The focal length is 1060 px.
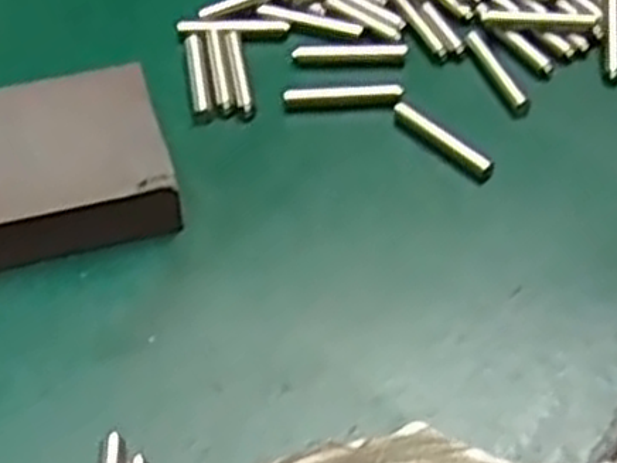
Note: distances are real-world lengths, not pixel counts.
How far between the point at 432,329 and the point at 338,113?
0.372 feet

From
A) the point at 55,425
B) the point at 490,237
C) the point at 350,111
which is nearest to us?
the point at 55,425

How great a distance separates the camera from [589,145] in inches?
16.72

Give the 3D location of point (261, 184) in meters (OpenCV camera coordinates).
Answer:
(-0.018, -0.018, 0.407)

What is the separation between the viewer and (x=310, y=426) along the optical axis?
338 mm

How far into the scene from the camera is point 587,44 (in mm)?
457

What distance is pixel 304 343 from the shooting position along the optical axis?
360mm

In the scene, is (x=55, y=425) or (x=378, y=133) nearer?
(x=55, y=425)

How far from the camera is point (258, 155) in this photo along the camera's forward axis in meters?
0.419

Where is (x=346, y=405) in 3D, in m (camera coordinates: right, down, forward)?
(0.012, 0.056, 0.343)

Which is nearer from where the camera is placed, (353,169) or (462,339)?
(462,339)

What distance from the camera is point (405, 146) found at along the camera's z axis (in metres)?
0.425

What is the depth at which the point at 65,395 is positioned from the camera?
344 mm

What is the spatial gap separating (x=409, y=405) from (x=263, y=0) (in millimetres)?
212

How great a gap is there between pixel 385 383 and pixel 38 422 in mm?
112

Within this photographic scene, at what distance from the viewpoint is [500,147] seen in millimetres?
422

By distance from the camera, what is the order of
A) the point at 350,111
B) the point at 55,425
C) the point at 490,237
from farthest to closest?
the point at 350,111 > the point at 490,237 > the point at 55,425

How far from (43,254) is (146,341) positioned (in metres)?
0.051

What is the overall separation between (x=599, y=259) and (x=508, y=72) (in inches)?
3.92

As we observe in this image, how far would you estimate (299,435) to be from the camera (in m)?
0.337

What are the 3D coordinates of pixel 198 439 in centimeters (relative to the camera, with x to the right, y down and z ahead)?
(-3.5, 6.6, 33.5)

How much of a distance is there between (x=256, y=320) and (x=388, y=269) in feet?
0.171

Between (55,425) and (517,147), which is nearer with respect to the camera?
(55,425)
